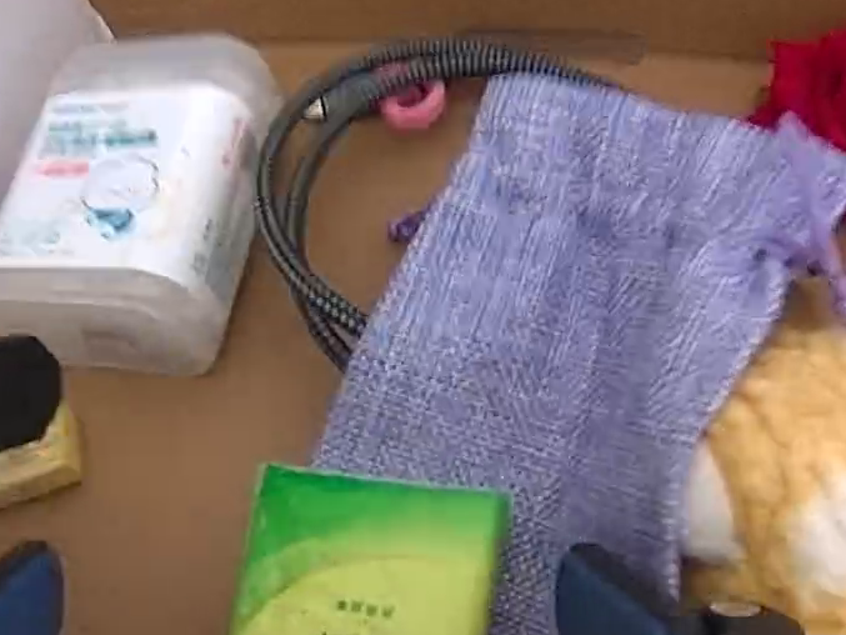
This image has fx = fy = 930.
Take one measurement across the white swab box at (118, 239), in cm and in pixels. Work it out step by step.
Real span ≈ 9.3 cm
Endpoints: (83, 367), (174, 37)
Apparent span = √((174 - 83)² + (367 - 37)²) = 342 px
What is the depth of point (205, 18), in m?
0.30
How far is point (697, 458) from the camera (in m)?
0.14
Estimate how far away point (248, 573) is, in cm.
17.8
